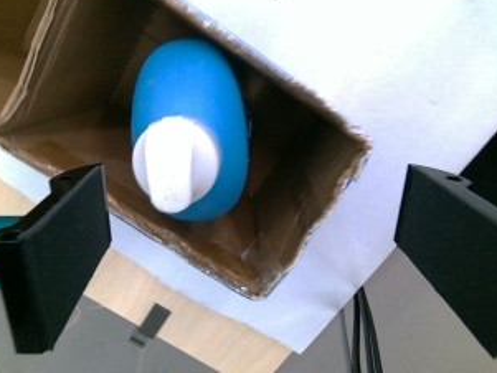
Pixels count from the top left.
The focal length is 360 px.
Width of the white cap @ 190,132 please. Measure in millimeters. Approx. 32 mm.
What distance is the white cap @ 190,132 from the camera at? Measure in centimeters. Approx. 12.6 cm.
